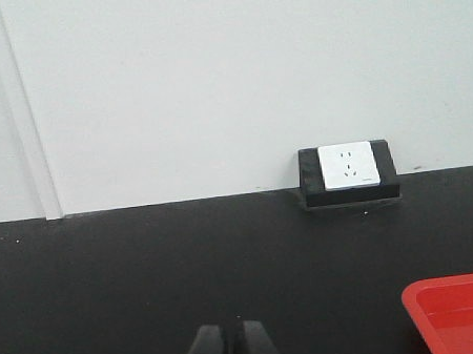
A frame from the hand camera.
1. If this photo were rotated 90 degrees clockwise, would the socket end up nearer the top or bottom?
Bottom
2. If the image were rotated by two quarter turns, would the socket sit on the right or left?
Left
